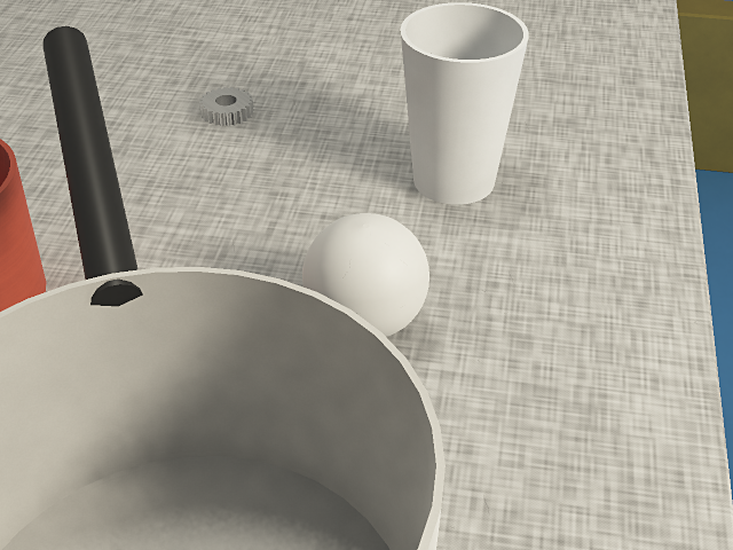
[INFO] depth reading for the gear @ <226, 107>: 73 centimeters
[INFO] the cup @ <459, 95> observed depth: 60 centimeters
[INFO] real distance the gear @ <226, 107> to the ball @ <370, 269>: 26 centimeters
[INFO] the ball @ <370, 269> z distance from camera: 53 centimeters
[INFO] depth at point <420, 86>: 61 centimeters
